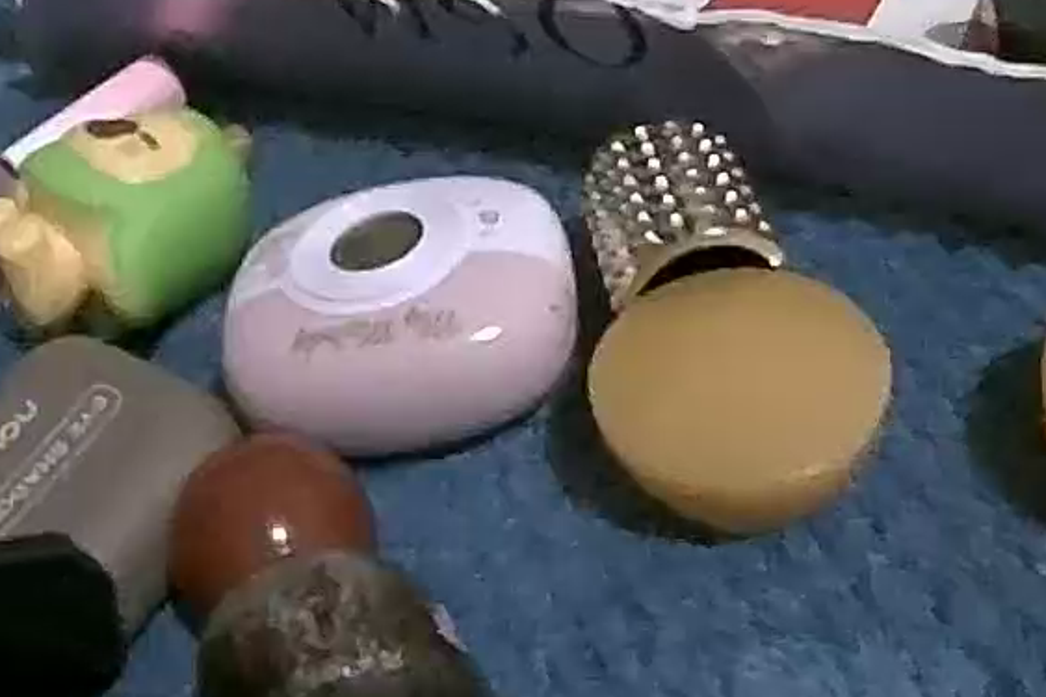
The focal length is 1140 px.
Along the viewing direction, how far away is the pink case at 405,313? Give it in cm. Roughly 14.5 centimeters.
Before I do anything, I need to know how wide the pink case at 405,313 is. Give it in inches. About 1.9 inches.
